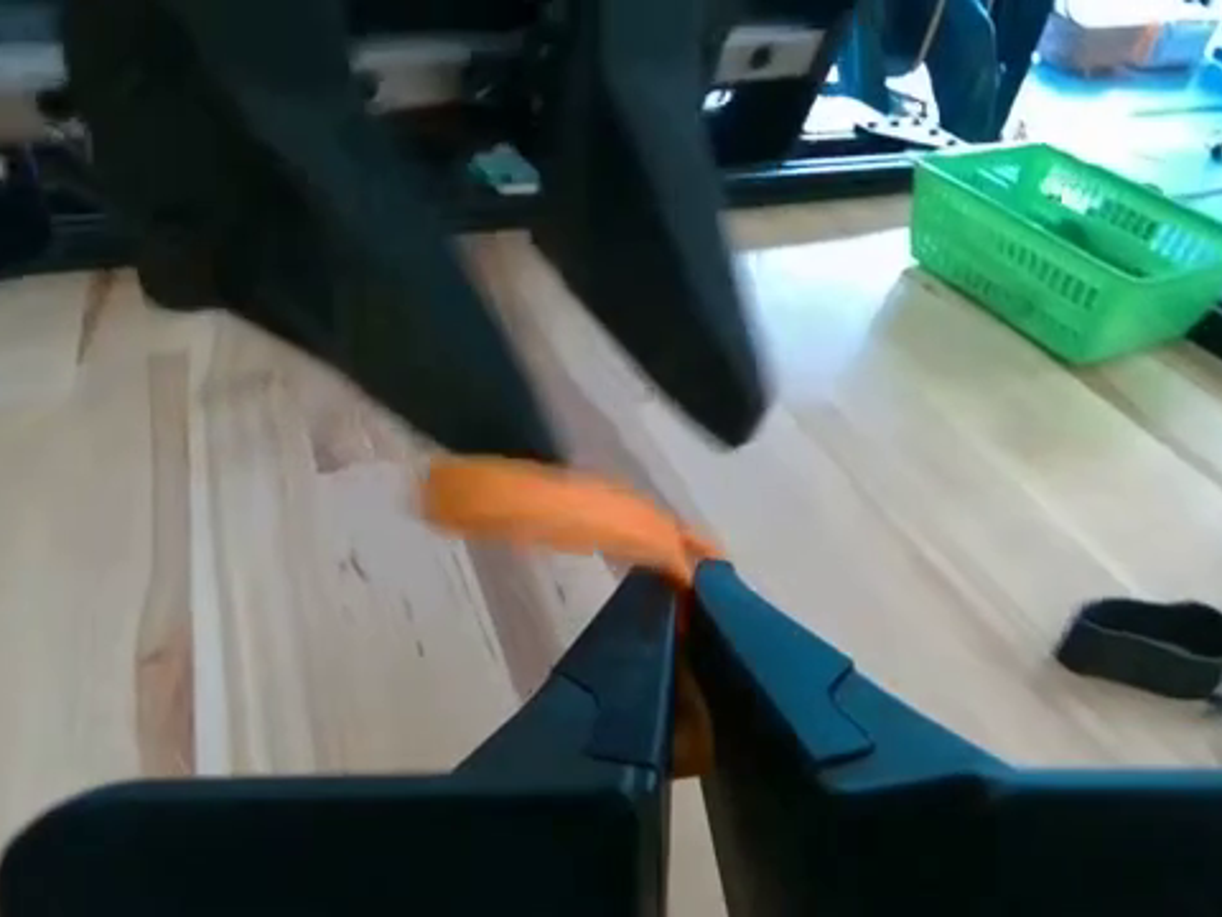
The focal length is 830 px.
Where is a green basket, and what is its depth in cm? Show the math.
Location: (1078, 253)
Opposite edges: (915, 183), (1198, 317)
Size in pixels = sqrt((1198 - 915)**2 + (317 - 183)**2) = 313 px
True size ~ 15.8 cm
Depth = focal length * true size / size in pixels = 830 * 15.8 / 313 = 41.9 cm
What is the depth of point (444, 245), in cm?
9.7
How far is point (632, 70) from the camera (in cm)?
11.9
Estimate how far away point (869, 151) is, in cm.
58.9
